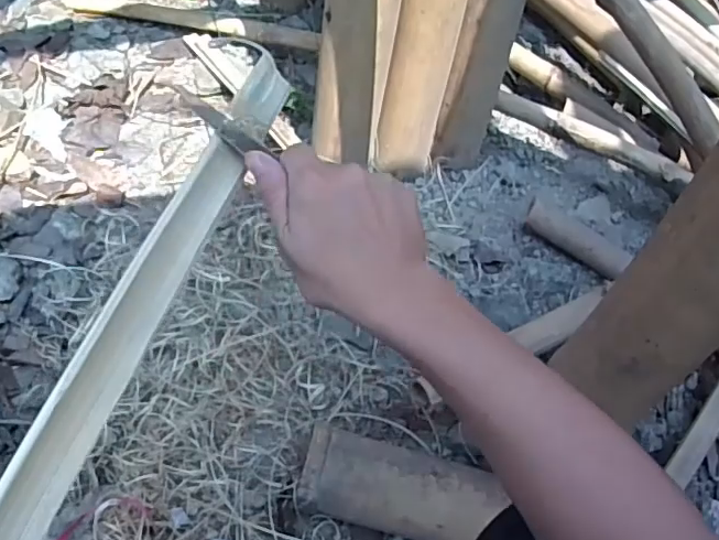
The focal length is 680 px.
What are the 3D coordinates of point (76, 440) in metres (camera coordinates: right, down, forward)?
(-0.136, 0.082, 0.301)

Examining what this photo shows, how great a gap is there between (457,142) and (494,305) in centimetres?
26.0

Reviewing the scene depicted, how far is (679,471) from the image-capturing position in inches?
27.71

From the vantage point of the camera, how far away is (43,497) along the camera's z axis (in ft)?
0.919

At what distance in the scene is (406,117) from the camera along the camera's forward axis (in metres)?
0.886

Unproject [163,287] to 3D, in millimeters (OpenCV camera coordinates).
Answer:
(-107, 9, 363)

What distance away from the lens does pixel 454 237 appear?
910 millimetres

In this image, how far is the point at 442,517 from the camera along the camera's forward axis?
2.111ft

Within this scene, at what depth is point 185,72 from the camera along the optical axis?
3.493 feet

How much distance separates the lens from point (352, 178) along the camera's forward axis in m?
0.405

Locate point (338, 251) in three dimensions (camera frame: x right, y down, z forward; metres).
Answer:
(-0.012, -0.010, 0.396)

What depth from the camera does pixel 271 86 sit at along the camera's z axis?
1.541ft

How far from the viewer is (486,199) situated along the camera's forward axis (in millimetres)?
986
